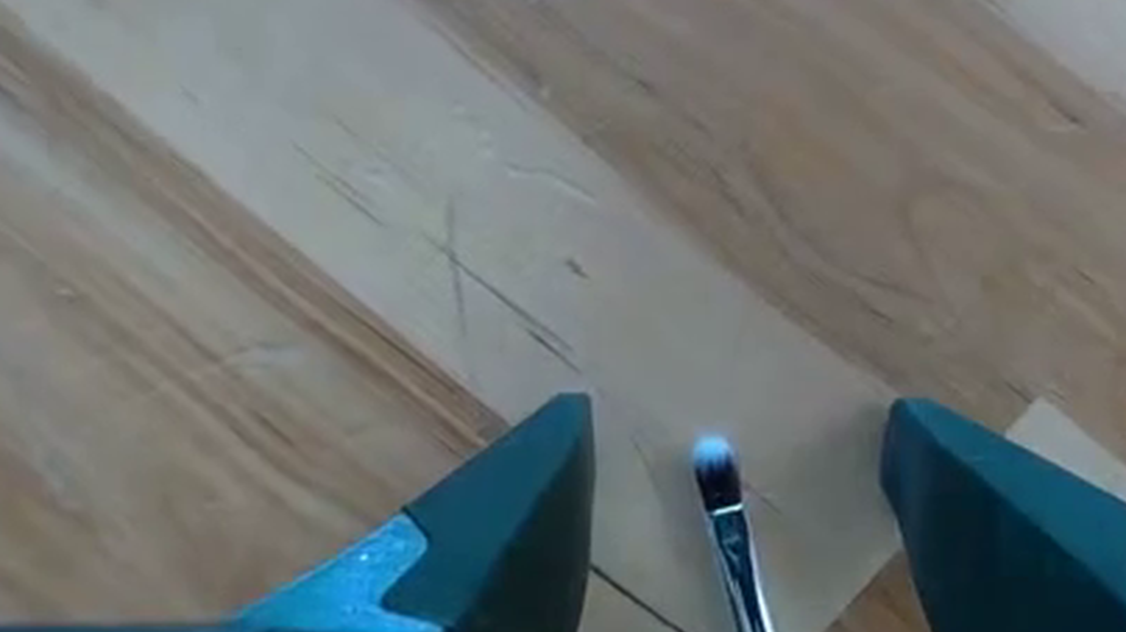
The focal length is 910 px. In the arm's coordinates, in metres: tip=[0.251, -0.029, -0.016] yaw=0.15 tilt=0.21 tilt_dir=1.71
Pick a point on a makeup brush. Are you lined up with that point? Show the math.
Makeup brush: at (742, 597)
Going straight down, the gripper lands at: (762, 448)
Gap right in the image ≈ -0.003 m
Gap up in the image ≈ -0.013 m
Image right, in the arm's axes = (cos(yaw), sin(yaw)) = (cos(0.15), sin(0.15)) = (0.989, 0.149)
Image up, in the arm's axes = (-sin(yaw), cos(yaw)) = (-0.149, 0.989)
Move = gap right × image right + gap up × image up = -0.003 × (0.989, 0.149) + (-0.013) × (-0.149, 0.989) = (-0.001, -0.013) m
New position = tip + move = (0.251, -0.029) + (-0.001, -0.013) = (0.250, -0.042) m
Distance to move = √((-0.001)² + (-0.013)²) = 0.013 m
Lined up (within 0.02 m)? 0.013 < 0.02, so yes
